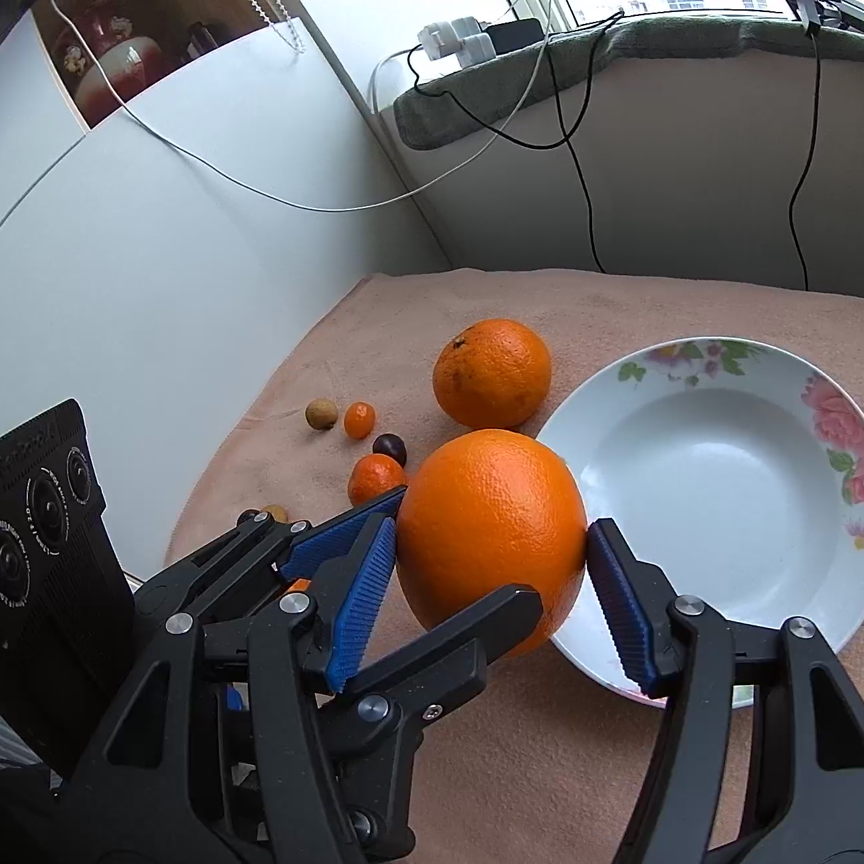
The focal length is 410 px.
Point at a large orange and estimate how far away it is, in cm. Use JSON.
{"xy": [490, 511], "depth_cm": 10.8}
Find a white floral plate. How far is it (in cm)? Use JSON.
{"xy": [737, 469], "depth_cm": 17.7}
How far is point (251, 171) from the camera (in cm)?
34.2
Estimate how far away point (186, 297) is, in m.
0.327
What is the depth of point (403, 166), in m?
0.487
